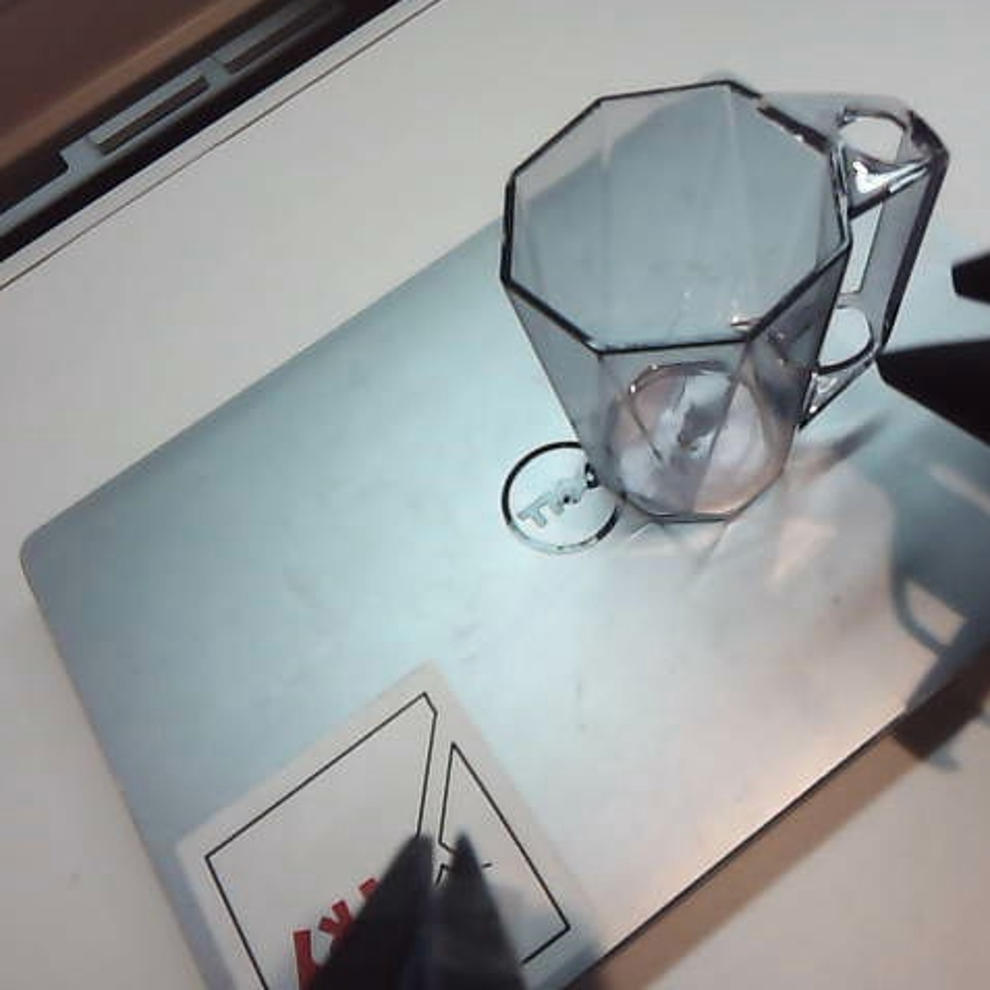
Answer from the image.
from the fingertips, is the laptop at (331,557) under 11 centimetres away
No.
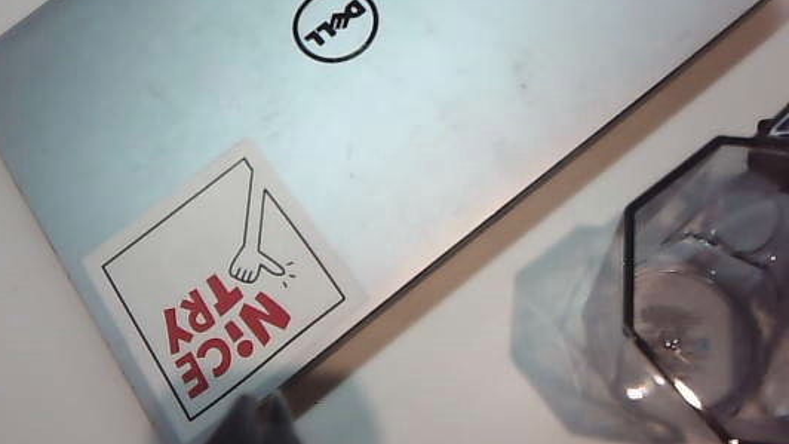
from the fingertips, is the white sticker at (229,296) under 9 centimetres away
No.
